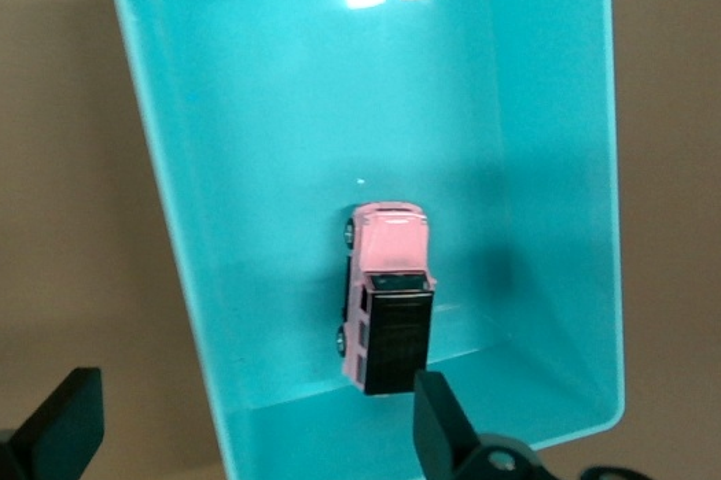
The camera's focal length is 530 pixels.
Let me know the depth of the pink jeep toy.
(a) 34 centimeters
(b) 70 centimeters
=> (a)
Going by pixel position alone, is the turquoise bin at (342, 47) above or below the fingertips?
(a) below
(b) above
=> (b)
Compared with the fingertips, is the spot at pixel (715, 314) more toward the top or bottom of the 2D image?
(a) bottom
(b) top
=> (b)
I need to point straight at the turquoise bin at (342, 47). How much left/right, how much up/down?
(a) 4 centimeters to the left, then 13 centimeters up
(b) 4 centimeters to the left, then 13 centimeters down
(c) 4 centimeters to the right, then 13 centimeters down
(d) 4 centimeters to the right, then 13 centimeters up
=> (d)
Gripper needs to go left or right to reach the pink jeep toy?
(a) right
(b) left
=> (a)
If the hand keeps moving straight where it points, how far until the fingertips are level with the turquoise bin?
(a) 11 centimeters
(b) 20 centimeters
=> (b)
